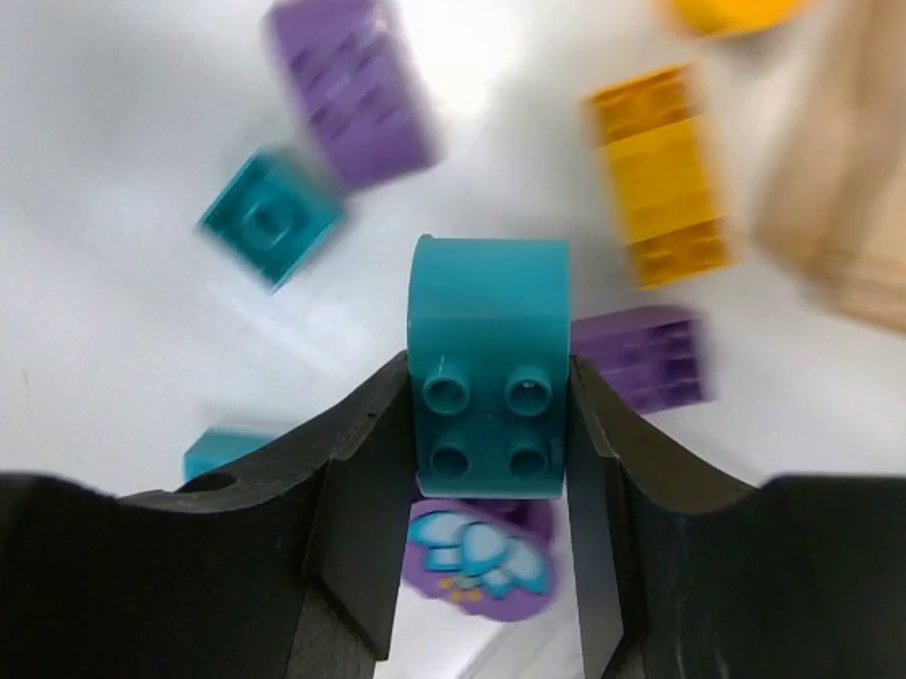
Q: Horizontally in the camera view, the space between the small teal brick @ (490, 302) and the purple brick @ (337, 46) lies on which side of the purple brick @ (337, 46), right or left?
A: right
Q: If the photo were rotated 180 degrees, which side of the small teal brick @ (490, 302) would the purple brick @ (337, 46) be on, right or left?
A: right
